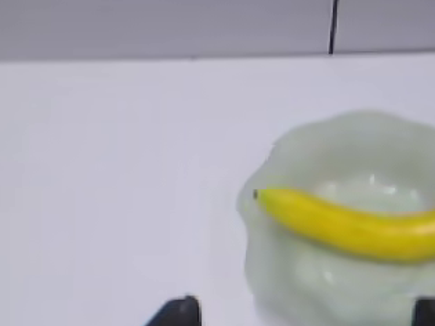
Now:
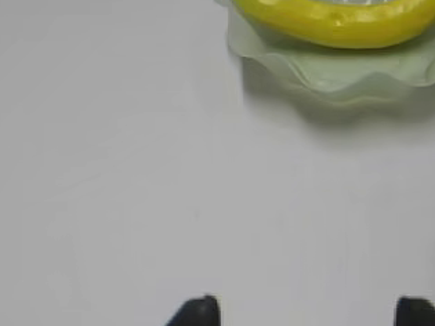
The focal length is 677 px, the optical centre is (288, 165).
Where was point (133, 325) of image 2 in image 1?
out of view
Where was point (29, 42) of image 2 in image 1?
[55, 187]
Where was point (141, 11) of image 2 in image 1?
[168, 157]
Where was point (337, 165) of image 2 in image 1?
out of view
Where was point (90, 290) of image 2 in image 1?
out of view
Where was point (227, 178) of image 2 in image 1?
out of view
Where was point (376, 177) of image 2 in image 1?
out of view
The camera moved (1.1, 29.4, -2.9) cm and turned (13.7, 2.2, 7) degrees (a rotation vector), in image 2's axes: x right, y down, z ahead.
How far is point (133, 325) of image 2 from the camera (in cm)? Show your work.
Match in image 1: out of view, so can't triangulate
Depth by eye ≈ 40.3 cm
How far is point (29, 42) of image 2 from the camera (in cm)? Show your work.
Match in image 1: (55, 187)
Lens distortion: small
Corrected for the turn = (55, 187) rotated by (-13.7, -2.2, -7) degrees = (30, 387)
Parallax in y = 387 - 42 = 345 px
Pixels from centre = 387 - 165 = 222 px
Depth = (focal length * move down - pixels from centre * move ahead) / parallax = (677 * 29.4 - 222 * (-2.9)) / 345 = (19903.8 - (-643.8)) / 345 = 20547.6 / 345 = 59.6 cm
